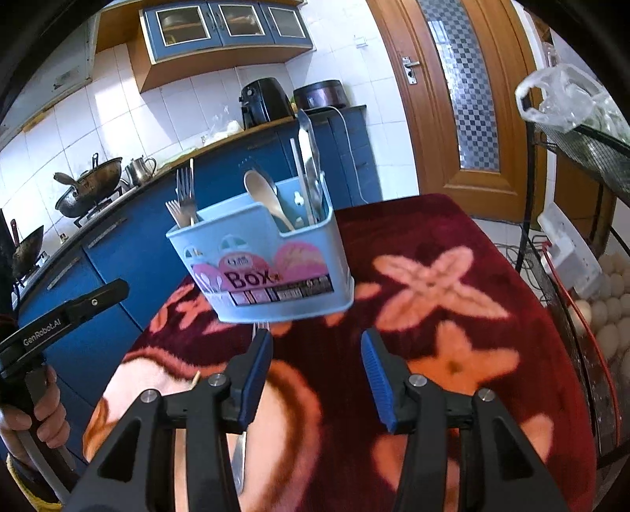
[INFO] est. distance the surface at (401, 457) to the surface at (450, 412): 0.094 m.
[INFO] the surface at (482, 357) vs the surface at (456, 167) nearer camera: The surface at (482, 357).
[INFO] the surface at (401, 457) z-depth: 0.119 m.
[INFO] camera-to-surface at (450, 412) distance: 0.064 m.
[INFO] farther from camera (the surface at (364, 186) vs the surface at (409, 415)): The surface at (364, 186).
[INFO] the surface at (222, 216) depth (from camera): 0.211 m.
